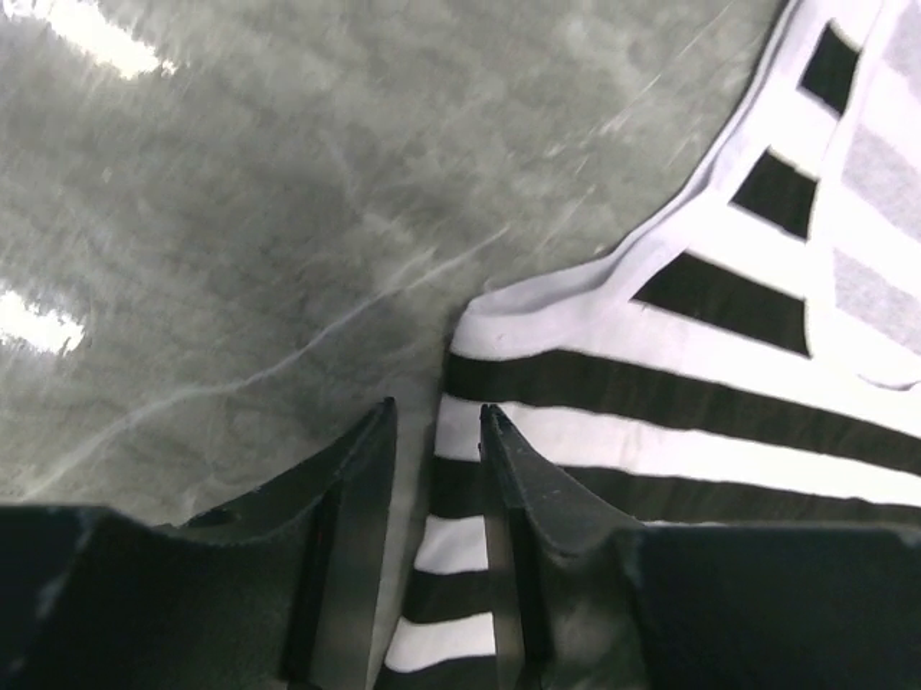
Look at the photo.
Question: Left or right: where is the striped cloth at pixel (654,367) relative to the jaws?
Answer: right

